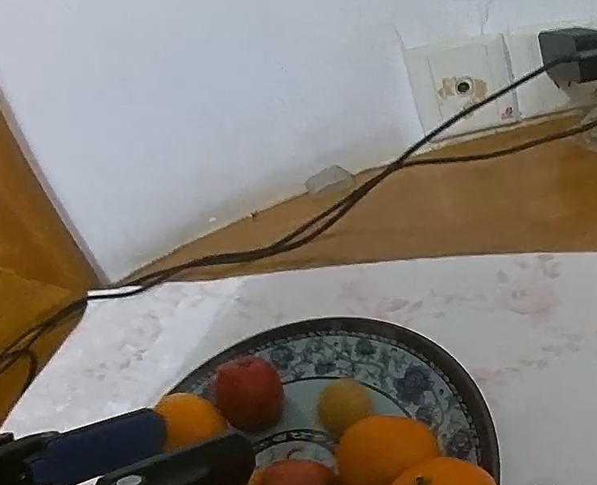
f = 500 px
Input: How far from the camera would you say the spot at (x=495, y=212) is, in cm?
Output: Estimated at 30.8cm.
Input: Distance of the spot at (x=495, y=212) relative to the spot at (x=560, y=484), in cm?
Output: 20.4cm
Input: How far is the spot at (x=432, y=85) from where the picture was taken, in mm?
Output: Somewhere near 404mm.
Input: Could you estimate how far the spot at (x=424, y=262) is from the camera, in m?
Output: The depth is 0.285m.
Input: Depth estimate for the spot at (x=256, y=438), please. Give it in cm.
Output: 20.8cm, roughly.
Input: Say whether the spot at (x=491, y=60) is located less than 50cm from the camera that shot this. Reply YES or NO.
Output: YES
